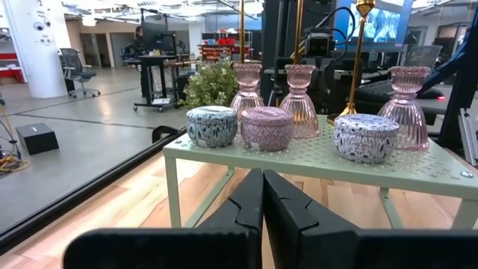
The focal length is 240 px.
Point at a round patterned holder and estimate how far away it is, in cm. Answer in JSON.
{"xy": [366, 131], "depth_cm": 26.4}
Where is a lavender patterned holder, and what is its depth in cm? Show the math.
Pixel: (267, 122)
Edges: (241, 128), (293, 128)
Span in pixels = 293 - 241 = 52 px
Physical span ≈ 6.6 cm
Distance from the camera = focal length · physical span / span in pixels = 240 · 6.6 / 52 = 30.5 cm
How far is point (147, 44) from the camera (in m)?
3.456
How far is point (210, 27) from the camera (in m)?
3.774
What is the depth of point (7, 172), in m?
2.224
